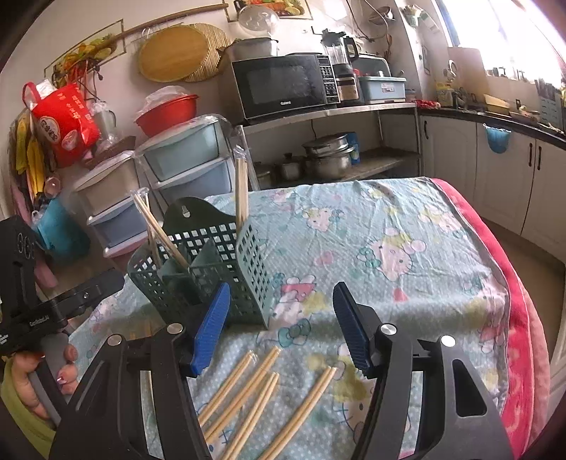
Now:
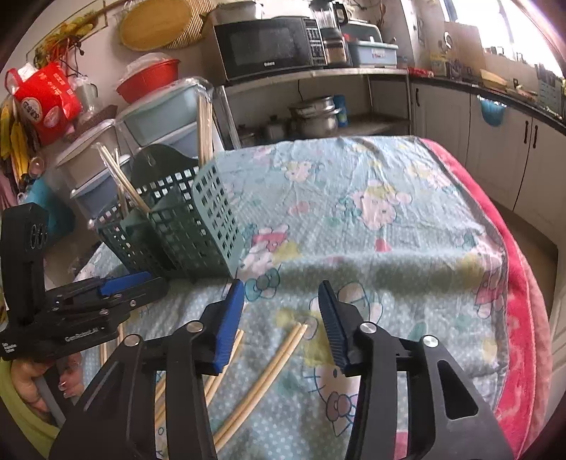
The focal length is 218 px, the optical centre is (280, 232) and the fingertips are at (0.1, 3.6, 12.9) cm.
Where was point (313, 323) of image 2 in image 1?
[341, 366]
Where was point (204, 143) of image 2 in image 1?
[242, 204]
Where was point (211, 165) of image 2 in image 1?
[248, 224]
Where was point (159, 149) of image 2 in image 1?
[194, 202]
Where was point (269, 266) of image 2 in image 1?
[300, 316]
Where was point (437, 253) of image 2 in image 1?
[447, 300]
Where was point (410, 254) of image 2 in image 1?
[424, 302]
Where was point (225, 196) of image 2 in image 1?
[259, 251]
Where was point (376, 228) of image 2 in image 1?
[394, 278]
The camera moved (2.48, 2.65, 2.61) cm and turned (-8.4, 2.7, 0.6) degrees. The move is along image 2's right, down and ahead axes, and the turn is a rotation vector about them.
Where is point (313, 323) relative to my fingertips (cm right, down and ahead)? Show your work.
Match in image 1: (341, 366)
Lens distortion: too large to triangulate
Depth ≈ 17.9 cm
Right of the camera ≈ 2.8 cm
Down from the camera ≈ 8.0 cm
From the fingertips = (right, down, depth) − fingertips = (2.8, 8.0, 17.9) − (0.1, 3.6, 12.9) = (2.7, 4.4, 5.0) cm
Between the fingers? no
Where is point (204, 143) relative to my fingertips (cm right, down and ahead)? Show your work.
Match in image 1: (242, 204)
Lens distortion: too large to triangulate
Depth ≈ 20.2 cm
Right of the camera ≈ -7.9 cm
Down from the camera ≈ -9.3 cm
From the fingertips = (right, down, depth) − fingertips = (-7.9, -9.3, 20.2) − (0.1, 3.6, 12.9) = (-8.0, -12.9, 7.3) cm
Between the fingers? no
